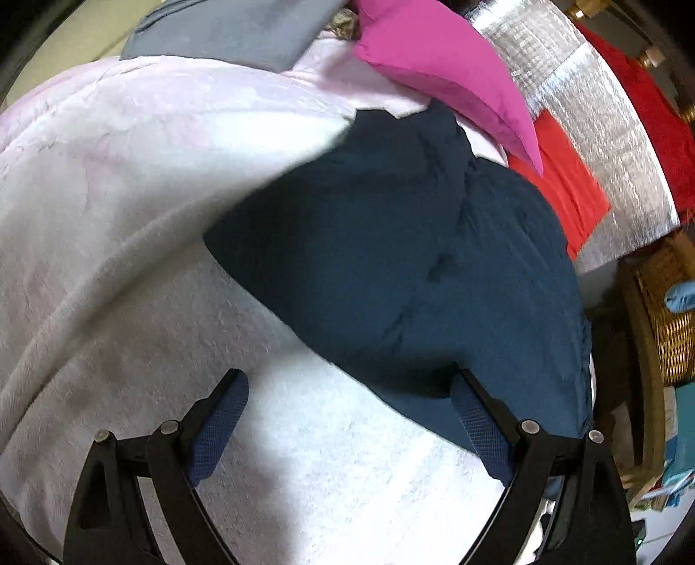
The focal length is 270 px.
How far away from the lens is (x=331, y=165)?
147 mm

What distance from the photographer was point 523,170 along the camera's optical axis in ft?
1.766

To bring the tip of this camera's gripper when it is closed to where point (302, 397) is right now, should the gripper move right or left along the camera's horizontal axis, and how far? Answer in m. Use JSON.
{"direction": "left", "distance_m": 0.024}

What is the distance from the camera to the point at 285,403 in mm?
133

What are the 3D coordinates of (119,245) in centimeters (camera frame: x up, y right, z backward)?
(3.0, -12.7, -10.7)

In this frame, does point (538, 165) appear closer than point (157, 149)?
No

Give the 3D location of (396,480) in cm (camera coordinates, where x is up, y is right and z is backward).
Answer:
(-12.3, 3.4, -14.7)

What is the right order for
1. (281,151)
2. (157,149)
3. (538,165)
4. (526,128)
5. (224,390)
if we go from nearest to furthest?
1. (224,390)
2. (157,149)
3. (281,151)
4. (526,128)
5. (538,165)

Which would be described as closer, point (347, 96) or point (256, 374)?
point (256, 374)

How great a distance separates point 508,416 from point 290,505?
12.0 centimetres

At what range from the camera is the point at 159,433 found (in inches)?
2.42

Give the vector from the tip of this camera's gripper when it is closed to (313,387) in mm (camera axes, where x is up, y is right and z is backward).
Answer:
(-16, -19, -14)

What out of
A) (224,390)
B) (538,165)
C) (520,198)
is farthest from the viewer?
(538,165)

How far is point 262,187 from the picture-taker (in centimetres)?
16.3

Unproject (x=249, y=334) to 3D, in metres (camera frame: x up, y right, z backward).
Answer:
(-0.019, -0.052, -0.135)

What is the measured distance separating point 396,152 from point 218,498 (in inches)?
9.45

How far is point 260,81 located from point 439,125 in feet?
0.712

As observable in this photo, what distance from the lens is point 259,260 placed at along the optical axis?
0.393 feet

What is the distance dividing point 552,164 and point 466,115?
0.464m

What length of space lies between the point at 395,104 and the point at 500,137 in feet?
0.635

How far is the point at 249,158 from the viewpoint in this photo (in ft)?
0.554

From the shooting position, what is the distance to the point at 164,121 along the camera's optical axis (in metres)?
0.146

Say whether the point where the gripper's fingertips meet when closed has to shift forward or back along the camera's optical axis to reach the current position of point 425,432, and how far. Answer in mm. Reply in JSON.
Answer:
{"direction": "forward", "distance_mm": 40}

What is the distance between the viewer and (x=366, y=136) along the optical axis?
0.576ft

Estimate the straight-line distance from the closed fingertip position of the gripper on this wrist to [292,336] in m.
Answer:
0.037

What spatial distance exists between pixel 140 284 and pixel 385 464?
0.592 ft
